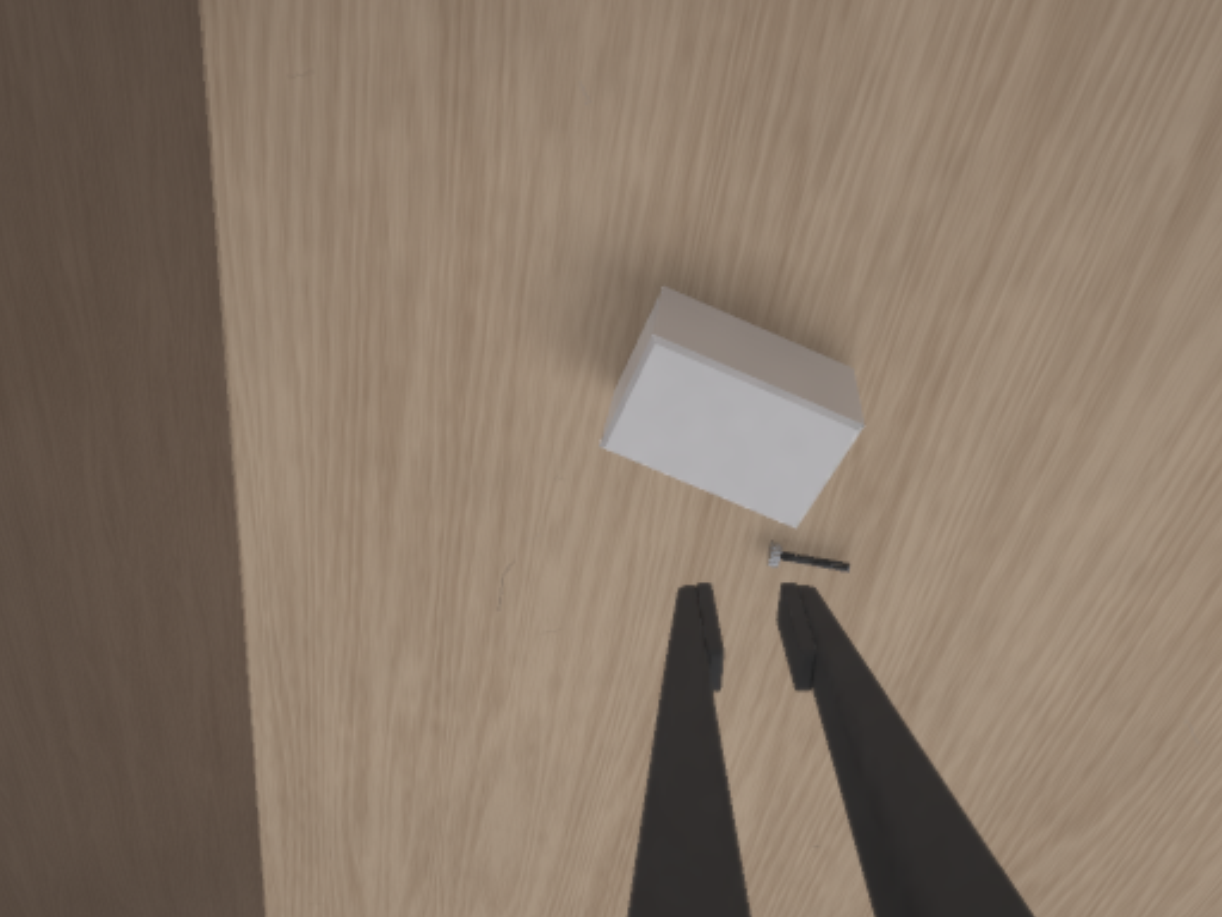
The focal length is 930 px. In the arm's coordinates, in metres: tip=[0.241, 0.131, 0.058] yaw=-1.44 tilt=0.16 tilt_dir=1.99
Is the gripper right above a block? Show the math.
Block: at (733, 409)
Going straight down, the gripper lands at: (749, 278)
Offset right in the image ~ -0.001 m
Offset up in the image ~ -0.019 m
Image right, in the arm's axes = (cos(yaw), sin(yaw)) = (cos(-1.44), sin(-1.44)) = (0.130, -0.991)
Image up, in the arm's axes = (-sin(yaw), cos(yaw)) = (0.991, 0.130)
Move = offset right * image right + offset up * image up = -0.001 * (0.130, -0.991) + (-0.019) * (0.991, 0.130) = (-0.019, -0.001) m
Target = tip + move = (0.241, 0.131) + (-0.019, -0.001) = (0.222, 0.130) m
Distance to move = sqrt((-0.019)**2 + (-0.001)**2) = 0.019 m
Lined up (within 0.02 m)? 0.019 < 0.02, so yes
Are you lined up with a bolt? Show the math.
Bolt: at (817, 562)
Going straight down, the gripper lands at: (749, 278)
Offset right in the image ~ 0.027 m
Offset up in the image ~ -0.081 m
Image right, in the arm's axes = (cos(yaw), sin(yaw)) = (cos(-1.44), sin(-1.44)) = (0.130, -0.991)
Image up, in the arm's axes = (-sin(yaw), cos(yaw)) = (0.991, 0.130)
Move = offset right * image right + offset up * image up = 0.027 * (0.130, -0.991) + (-0.081) * (0.991, 0.130) = (-0.077, -0.037) m
Target = tip + move = (0.241, 0.131) + (-0.077, -0.037) = (0.164, 0.094) m
Distance to move = sqrt((-0.077)**2 + (-0.037)**2) = 0.085 m
Lined up (within 0.02 m)? 0.085 >= 0.02, so no
